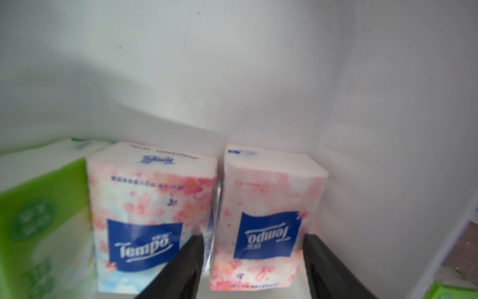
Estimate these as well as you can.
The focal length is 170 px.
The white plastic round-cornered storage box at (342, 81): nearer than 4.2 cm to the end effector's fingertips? No
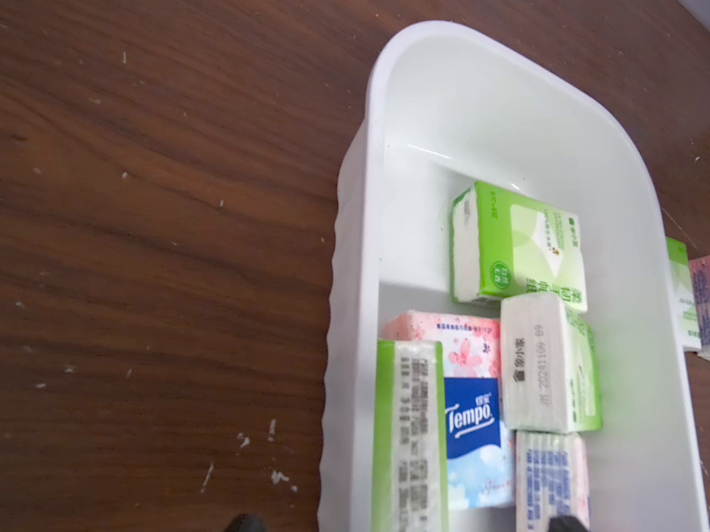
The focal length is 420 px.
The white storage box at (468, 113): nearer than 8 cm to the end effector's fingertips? No
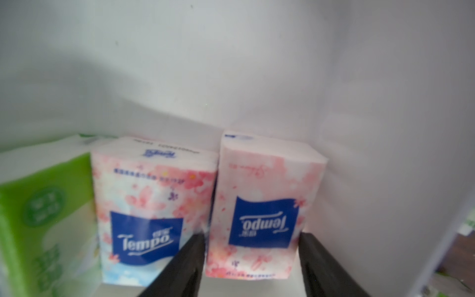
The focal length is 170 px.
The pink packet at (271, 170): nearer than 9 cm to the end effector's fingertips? Yes
